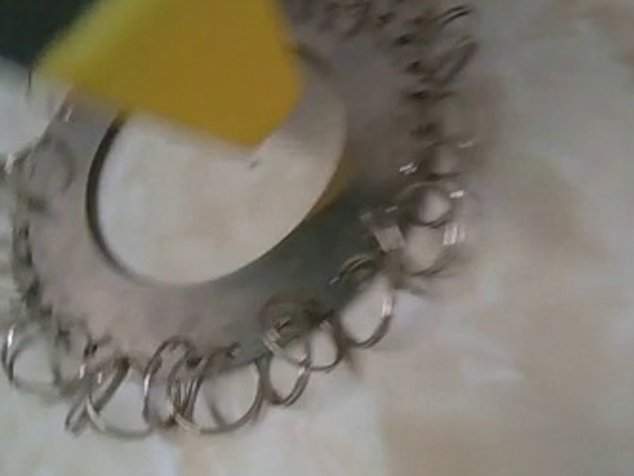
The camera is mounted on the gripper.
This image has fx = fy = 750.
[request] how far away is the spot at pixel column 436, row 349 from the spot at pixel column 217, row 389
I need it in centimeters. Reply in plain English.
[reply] The distance of the spot at pixel column 217, row 389 from the spot at pixel column 436, row 349 is about 5.8 cm.
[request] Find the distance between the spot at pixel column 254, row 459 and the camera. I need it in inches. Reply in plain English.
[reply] The estimated depth of the spot at pixel column 254, row 459 from the camera is 7.1 in.
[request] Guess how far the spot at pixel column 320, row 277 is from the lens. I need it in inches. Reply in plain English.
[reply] From the lens, the spot at pixel column 320, row 277 is about 7.6 in away.
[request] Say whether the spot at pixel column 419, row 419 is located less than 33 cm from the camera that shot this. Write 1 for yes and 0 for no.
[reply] 1
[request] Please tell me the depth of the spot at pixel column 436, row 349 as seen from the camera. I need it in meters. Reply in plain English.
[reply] The z-distance from the camera to the spot at pixel column 436, row 349 is 0.173 m.
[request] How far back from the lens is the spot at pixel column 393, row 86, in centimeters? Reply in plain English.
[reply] Seen from the camera, the spot at pixel column 393, row 86 lies at a depth of 21.4 cm.
